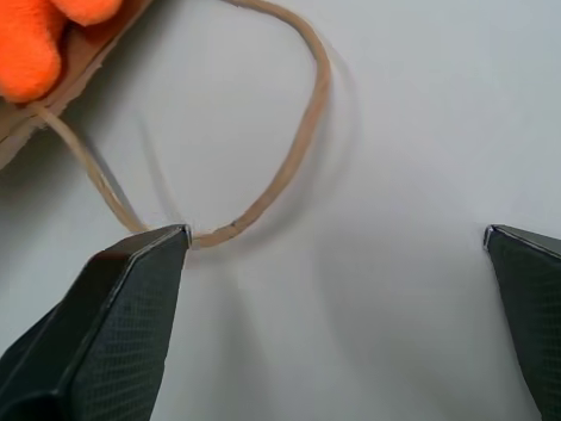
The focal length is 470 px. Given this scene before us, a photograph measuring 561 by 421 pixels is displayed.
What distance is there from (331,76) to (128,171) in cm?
7.8

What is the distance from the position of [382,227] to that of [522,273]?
0.036 meters

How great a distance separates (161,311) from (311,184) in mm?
54

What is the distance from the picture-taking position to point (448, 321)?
10.0cm

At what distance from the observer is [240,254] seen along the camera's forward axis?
0.130m

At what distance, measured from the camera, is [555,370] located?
0.238 ft

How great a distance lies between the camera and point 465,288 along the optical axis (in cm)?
10.0

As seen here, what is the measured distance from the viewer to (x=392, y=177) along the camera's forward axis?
0.115 meters

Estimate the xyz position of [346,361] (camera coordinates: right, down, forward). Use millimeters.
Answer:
(15, 35, 109)

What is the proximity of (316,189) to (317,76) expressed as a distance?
0.031 meters

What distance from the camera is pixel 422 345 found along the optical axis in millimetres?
102

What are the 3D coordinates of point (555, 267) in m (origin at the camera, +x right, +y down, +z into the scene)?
(0.044, 0.009, 0.072)

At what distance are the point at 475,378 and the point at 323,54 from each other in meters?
0.089

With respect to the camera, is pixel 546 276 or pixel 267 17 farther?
pixel 267 17

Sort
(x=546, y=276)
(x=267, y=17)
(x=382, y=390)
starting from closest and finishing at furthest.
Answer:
(x=546, y=276) < (x=382, y=390) < (x=267, y=17)

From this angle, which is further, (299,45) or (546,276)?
(299,45)

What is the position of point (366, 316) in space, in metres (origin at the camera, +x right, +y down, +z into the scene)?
(0.020, 0.025, 0.109)

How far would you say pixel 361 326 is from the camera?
0.109 metres

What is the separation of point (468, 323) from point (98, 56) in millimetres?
143

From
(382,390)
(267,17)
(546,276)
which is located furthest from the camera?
(267,17)

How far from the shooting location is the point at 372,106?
0.397 ft

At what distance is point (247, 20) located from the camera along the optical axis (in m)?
0.150
